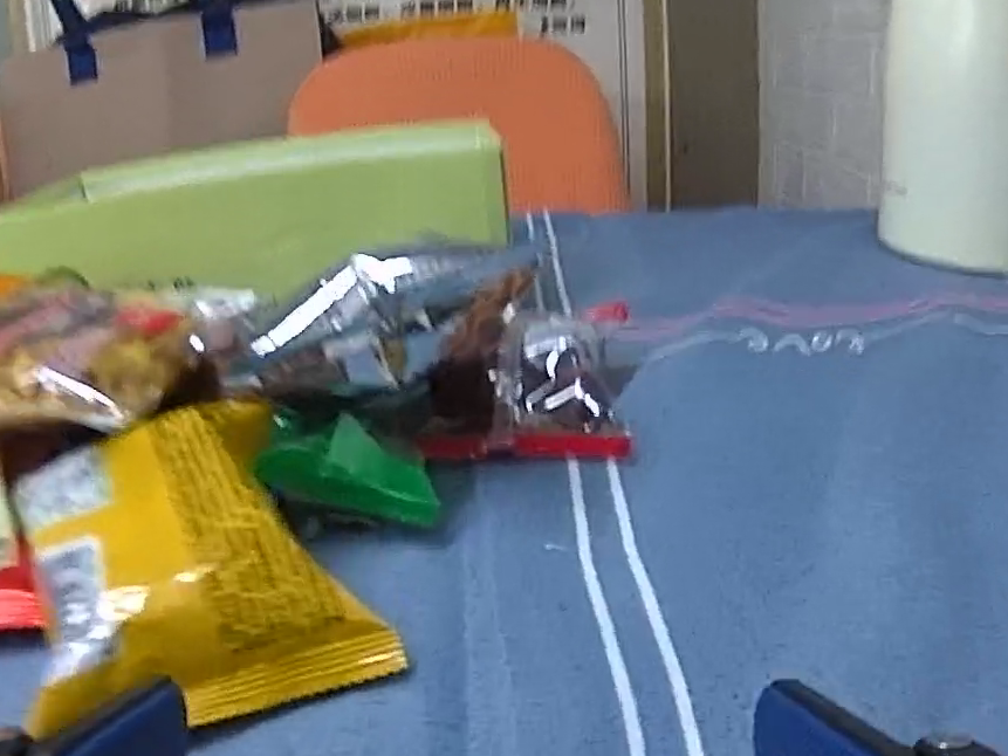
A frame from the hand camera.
The width of the green snack packet at (x=337, y=469) is 3 centimetres.
Between the green snack packet at (x=337, y=469) and the white jug at (x=981, y=31), the more distant from the lens is the white jug.
Of the cloth at (x=910, y=490) and the green box at (x=260, y=215), the one farther from the camera is the green box.
The range from the camera to the yellow packet at (x=169, y=570) is 20 centimetres.
The physical length of the green snack packet at (x=337, y=469) comes to roughly 5 centimetres.
